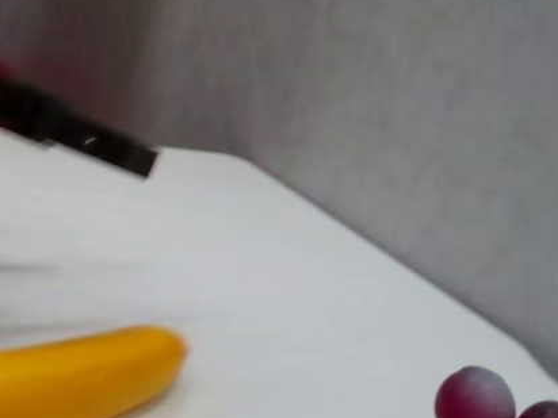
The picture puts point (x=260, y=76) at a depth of 98 cm.
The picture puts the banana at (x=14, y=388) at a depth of 36 cm.
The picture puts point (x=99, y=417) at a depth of 39 cm.
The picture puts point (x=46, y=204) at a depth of 65 cm.
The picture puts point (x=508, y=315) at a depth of 68 cm.
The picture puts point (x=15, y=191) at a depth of 66 cm.
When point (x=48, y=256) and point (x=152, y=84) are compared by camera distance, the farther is point (x=152, y=84).
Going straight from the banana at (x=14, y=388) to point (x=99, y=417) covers 5 cm.
